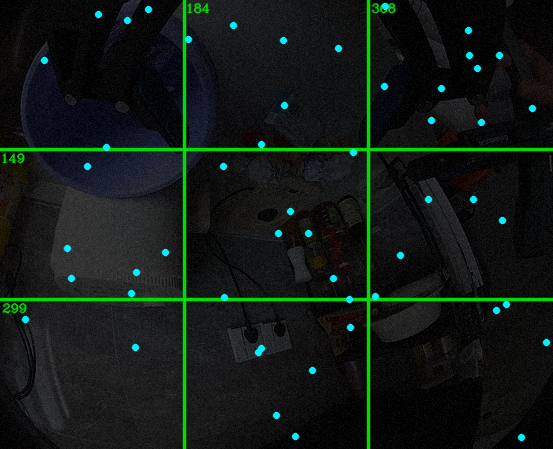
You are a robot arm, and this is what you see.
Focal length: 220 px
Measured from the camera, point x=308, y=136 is 35.7 centimeters away.
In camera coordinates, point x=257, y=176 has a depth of 43.2 centimeters.
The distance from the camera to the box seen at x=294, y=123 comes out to 32.5 centimeters.
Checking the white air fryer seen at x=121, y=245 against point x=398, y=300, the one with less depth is the white air fryer seen at x=121, y=245.
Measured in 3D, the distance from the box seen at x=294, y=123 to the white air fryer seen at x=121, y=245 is 30.7 centimeters.
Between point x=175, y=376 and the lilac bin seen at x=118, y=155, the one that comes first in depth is the lilac bin seen at x=118, y=155.
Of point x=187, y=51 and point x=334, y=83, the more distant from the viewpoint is point x=334, y=83.
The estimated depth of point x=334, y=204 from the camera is 67.4 centimeters.
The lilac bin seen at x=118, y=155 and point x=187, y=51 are 16.6 centimeters apart.
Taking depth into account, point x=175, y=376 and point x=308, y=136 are 53.7 centimeters apart.
